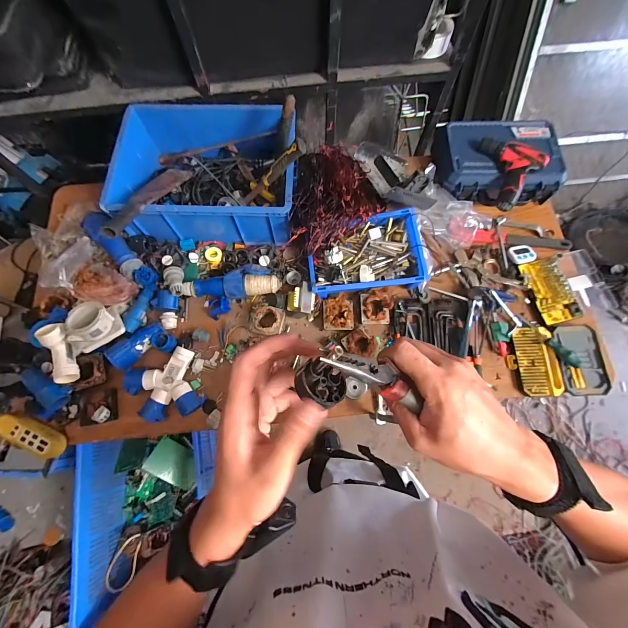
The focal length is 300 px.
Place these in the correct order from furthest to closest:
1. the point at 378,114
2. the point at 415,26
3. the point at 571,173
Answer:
the point at 571,173, the point at 378,114, the point at 415,26

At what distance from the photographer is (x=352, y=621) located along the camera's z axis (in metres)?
0.234

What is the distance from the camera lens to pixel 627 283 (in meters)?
1.744

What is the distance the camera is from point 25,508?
1322 mm

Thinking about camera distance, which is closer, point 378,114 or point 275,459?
point 275,459

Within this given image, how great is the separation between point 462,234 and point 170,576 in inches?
39.53

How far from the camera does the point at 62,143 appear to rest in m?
1.546

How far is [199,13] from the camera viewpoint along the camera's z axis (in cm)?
72.8

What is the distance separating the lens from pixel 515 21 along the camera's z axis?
1342 millimetres

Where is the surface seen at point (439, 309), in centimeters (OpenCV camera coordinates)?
(35.4, -1.3, 85.6)

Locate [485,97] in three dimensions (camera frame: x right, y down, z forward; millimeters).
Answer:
(888, -1117, 1572)

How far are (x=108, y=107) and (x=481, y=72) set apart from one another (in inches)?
68.78

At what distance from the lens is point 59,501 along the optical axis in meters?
1.354

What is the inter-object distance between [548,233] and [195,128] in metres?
1.173

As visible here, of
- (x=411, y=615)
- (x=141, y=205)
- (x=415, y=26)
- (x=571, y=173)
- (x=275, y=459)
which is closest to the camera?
(x=275, y=459)

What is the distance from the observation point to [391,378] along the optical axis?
0.235 meters

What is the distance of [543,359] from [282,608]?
0.878 m

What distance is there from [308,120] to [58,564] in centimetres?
203.6

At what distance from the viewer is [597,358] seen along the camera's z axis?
2.710 ft

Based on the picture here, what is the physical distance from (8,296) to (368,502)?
4.785 ft

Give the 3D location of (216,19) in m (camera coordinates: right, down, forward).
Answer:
(-0.242, -0.726, 0.750)

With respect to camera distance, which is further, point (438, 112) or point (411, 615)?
point (438, 112)

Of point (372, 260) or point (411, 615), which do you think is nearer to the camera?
point (411, 615)
